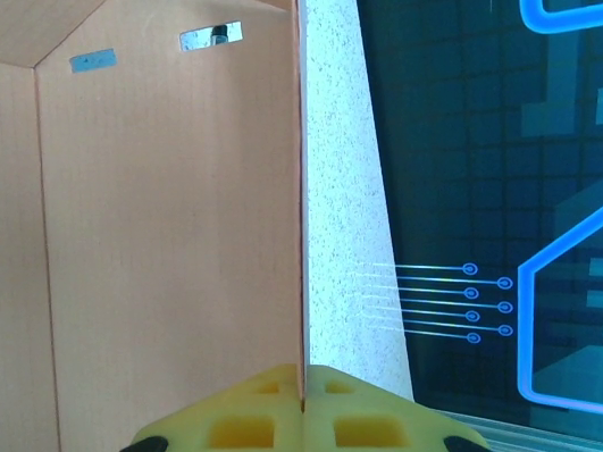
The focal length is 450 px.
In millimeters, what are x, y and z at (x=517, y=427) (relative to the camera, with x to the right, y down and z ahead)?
(307, 287, 632)

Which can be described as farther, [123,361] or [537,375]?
[537,375]

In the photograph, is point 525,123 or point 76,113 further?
point 525,123

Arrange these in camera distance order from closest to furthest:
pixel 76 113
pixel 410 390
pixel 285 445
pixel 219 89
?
pixel 285 445
pixel 219 89
pixel 76 113
pixel 410 390

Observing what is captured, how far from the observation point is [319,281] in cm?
36.0

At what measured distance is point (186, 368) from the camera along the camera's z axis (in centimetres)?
13.1

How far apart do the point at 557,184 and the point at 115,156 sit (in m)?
0.455

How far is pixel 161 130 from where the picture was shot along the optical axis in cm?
12.7

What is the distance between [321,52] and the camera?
358mm

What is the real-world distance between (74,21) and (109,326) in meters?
0.095

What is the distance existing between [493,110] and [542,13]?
3.69 inches

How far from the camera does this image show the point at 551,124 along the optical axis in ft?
1.418

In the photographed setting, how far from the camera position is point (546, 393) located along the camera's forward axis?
589 millimetres

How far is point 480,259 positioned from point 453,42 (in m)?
0.250

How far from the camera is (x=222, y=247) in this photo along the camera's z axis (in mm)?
123

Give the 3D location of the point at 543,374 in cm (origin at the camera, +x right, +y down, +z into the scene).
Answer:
(31.4, 19.3, 57.7)

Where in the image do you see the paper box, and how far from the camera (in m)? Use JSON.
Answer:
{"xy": [159, 207], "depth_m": 0.129}

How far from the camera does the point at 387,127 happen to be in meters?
0.498
